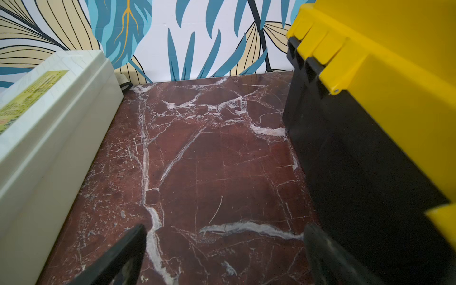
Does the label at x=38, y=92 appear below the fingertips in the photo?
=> No.
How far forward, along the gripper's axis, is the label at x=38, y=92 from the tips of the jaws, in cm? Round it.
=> 14 cm along the approach axis.
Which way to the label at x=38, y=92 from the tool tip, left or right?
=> Left, I think.
